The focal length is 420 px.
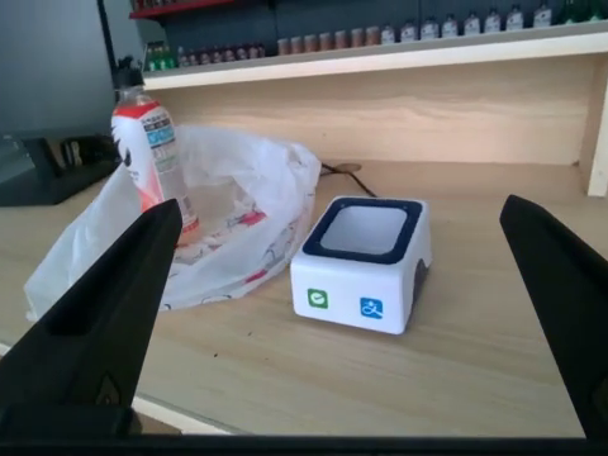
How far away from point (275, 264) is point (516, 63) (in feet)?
1.369

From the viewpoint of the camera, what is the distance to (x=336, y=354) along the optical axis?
13.21 inches

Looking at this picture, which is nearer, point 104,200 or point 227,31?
point 104,200

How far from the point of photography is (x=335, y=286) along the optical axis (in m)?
0.336

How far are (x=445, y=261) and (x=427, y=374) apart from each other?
0.146 meters

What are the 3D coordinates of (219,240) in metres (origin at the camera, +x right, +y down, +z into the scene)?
(-0.107, 0.016, 0.531)

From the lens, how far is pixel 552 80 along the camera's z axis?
53.3cm

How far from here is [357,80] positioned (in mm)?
654

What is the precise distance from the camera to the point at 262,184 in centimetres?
58.9

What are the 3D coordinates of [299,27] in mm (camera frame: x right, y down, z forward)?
(-23, -1027, 2123)

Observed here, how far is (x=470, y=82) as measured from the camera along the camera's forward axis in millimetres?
581

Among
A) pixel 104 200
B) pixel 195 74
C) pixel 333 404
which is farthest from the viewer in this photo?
pixel 195 74

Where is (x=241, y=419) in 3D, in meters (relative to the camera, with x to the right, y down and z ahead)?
(-0.045, 0.138, 0.299)

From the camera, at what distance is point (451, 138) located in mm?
634

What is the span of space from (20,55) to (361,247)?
0.776m

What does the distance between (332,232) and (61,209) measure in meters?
0.595

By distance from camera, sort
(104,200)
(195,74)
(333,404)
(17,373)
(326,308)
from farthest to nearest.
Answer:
(195,74) > (104,200) > (326,308) > (333,404) > (17,373)

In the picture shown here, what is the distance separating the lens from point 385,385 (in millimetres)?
303

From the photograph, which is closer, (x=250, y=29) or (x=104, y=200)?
(x=104, y=200)

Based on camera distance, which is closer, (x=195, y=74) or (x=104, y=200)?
(x=104, y=200)

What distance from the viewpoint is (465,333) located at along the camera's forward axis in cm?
33.2

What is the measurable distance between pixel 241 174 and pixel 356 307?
33.8 cm

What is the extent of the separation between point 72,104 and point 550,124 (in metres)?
0.781
